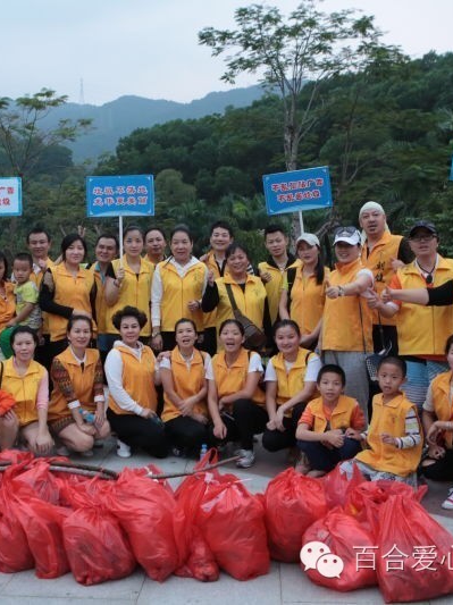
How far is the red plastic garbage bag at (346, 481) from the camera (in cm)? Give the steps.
Opposite edges: (326, 498), (362, 468)
Actual size ≈ 22.2 cm
Apparent size = √((362 − 326)² + (498 − 468)²) = 47 px
Focal length ≈ 720 px
Depth = focal length × actual size ÷ apparent size = 720 × 22.2 ÷ 47 = 340.1 cm
